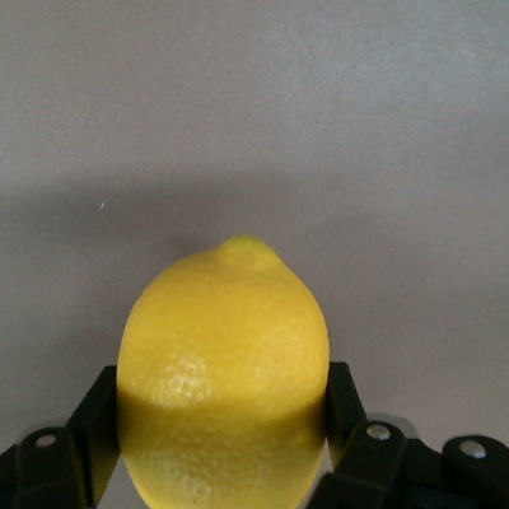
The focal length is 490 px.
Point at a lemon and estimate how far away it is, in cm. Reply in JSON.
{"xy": [222, 376], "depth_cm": 12.2}
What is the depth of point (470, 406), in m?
0.213
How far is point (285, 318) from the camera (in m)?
0.133
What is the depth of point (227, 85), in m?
0.197
